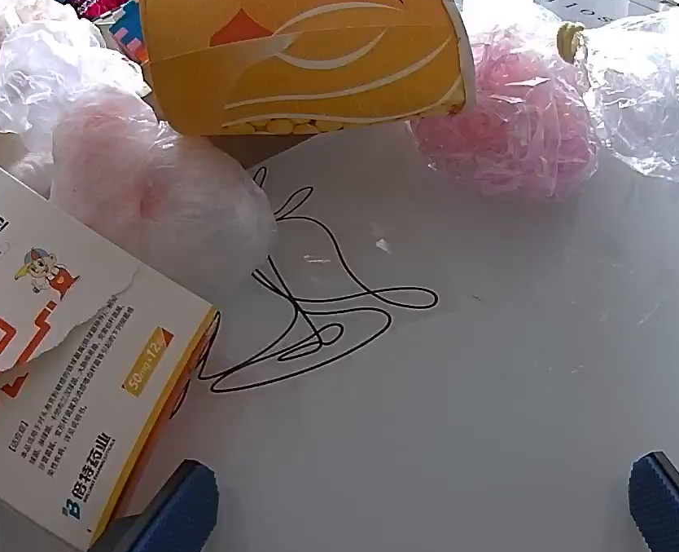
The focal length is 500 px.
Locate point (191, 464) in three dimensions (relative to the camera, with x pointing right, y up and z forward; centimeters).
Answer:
(-3.5, -4.1, 10.4)

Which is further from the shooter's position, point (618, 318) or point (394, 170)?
point (394, 170)

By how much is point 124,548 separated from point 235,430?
0.166ft

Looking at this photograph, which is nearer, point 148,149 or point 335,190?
point 148,149

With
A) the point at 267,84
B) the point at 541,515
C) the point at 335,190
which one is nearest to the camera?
the point at 541,515

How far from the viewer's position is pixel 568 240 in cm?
15.0

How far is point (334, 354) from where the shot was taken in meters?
0.133

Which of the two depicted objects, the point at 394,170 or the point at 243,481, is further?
the point at 394,170

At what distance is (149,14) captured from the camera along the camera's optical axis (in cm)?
11.5

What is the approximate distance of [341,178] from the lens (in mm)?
183

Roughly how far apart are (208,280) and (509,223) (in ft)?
0.322

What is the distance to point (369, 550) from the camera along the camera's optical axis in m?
0.098

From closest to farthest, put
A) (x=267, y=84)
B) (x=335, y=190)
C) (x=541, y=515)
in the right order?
(x=541, y=515)
(x=267, y=84)
(x=335, y=190)

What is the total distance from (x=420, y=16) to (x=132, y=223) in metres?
0.098

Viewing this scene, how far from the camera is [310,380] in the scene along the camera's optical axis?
128 millimetres

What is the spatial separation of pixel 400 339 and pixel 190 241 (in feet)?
0.217

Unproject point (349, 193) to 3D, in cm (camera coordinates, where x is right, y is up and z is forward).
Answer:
(0.3, 2.9, 17.6)

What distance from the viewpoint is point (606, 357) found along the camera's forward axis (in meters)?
0.120

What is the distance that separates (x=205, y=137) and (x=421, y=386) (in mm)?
92

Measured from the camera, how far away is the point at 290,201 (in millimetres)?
178

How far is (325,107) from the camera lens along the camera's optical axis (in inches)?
5.06

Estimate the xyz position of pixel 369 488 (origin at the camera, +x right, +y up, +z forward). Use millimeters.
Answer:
(6, -48, 107)

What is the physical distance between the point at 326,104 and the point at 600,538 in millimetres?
127
